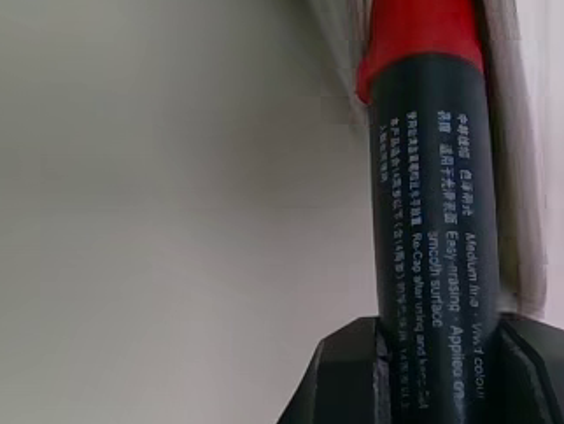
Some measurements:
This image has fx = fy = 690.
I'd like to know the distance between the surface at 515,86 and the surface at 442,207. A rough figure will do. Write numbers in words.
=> three centimetres
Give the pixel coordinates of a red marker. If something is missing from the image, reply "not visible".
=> 419,188
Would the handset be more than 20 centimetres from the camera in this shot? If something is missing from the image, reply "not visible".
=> not visible
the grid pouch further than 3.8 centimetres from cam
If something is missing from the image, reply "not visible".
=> not visible
